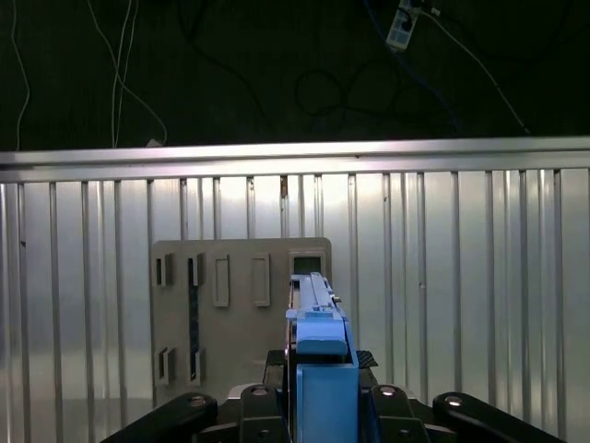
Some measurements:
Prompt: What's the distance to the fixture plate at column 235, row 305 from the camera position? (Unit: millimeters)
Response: 422mm

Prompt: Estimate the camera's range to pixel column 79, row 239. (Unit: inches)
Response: 17.1in

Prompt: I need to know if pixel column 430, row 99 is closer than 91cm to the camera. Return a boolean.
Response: false

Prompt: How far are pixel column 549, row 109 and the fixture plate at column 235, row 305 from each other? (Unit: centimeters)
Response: 133.2cm

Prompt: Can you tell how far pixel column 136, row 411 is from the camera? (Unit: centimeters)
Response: 43.4cm

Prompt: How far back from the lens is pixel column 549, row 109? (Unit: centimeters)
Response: 122.9cm

